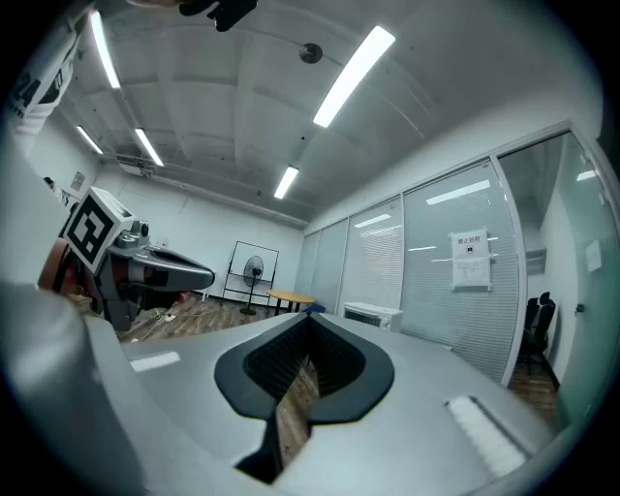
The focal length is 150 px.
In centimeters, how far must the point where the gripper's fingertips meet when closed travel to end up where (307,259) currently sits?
373.0

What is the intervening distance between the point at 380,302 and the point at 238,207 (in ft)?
14.057

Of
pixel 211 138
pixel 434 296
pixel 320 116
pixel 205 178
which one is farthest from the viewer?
pixel 205 178

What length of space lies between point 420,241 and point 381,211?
30.40 inches

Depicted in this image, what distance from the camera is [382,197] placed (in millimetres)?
1927

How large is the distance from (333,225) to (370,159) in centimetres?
148.8

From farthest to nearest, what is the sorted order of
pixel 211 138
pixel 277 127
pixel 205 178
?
pixel 205 178
pixel 211 138
pixel 277 127

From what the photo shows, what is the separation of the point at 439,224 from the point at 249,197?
4.548m

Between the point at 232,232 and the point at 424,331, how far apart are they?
4448 millimetres

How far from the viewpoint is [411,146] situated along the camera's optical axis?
154.5 centimetres

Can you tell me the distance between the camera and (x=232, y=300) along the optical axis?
3434 millimetres

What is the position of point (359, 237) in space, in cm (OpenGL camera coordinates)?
(75.5, 7.7, -220.0)

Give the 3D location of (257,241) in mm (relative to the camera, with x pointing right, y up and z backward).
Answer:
(-1562, 32, -4072)

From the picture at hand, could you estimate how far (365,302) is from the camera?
173.4 cm

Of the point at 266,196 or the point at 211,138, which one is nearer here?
the point at 211,138

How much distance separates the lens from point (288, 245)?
4.427 m

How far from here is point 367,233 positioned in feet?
6.750

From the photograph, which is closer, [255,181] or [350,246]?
[350,246]

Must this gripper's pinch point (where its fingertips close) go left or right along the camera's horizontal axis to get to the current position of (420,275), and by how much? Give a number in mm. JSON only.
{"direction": "right", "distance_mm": 1064}

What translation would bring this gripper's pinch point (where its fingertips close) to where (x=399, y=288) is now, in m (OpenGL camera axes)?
(0.937, -0.426, -1.258)

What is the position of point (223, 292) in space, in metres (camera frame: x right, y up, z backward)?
(-2.290, -1.286, -3.364)

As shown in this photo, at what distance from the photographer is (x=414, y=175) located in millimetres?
1477

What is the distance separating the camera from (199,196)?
11.913 feet

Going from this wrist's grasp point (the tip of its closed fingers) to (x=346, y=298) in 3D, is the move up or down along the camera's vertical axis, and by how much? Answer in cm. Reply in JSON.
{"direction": "down", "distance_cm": 79.2}

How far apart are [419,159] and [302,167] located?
2.515m

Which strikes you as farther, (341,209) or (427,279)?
(341,209)

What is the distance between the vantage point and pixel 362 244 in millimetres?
2098
